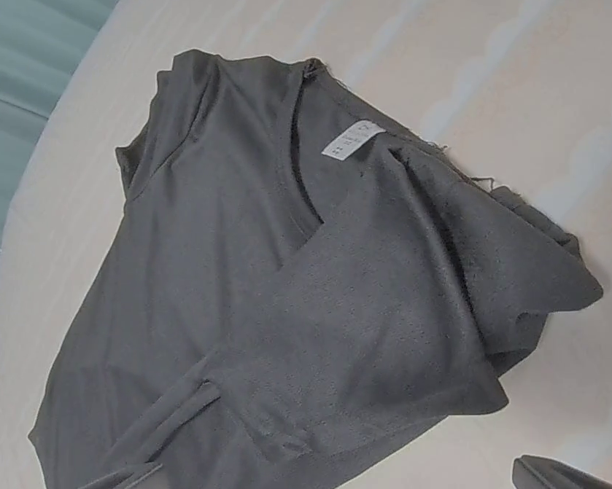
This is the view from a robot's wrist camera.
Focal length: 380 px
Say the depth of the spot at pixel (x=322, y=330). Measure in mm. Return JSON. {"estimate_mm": 163}
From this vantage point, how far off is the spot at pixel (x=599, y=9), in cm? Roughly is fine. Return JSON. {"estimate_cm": 14}
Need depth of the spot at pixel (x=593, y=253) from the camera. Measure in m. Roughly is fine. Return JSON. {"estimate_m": 0.12}
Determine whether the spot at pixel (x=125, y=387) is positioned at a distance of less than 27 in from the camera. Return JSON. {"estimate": true}
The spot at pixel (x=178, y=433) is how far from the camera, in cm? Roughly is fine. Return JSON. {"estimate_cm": 23}
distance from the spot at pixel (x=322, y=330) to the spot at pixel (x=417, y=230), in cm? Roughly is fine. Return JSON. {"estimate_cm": 6}
